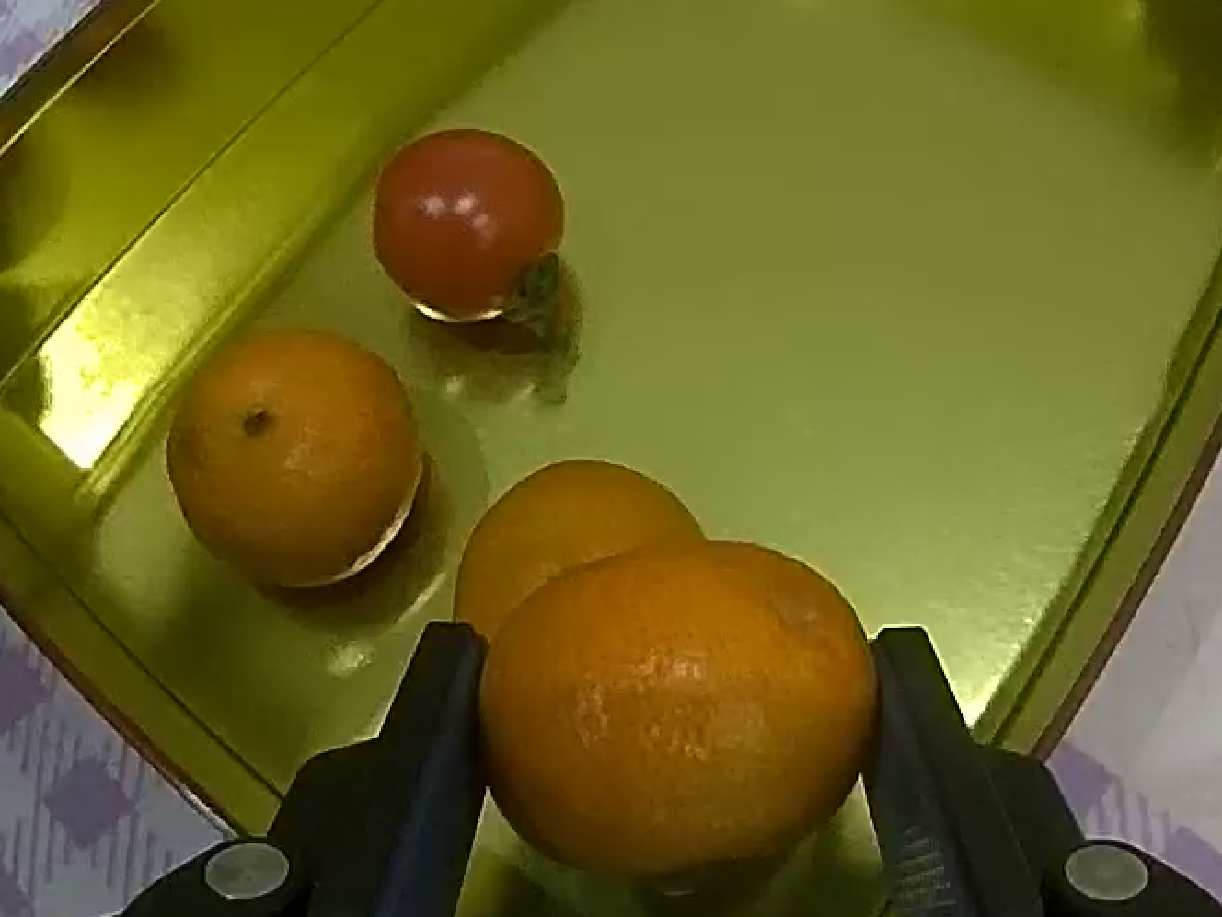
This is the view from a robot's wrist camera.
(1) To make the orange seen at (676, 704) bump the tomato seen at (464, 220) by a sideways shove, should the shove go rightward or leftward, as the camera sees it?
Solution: leftward
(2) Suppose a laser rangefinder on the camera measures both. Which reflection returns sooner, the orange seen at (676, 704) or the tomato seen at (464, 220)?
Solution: the orange
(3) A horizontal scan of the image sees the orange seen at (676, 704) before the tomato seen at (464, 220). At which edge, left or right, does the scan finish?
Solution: left
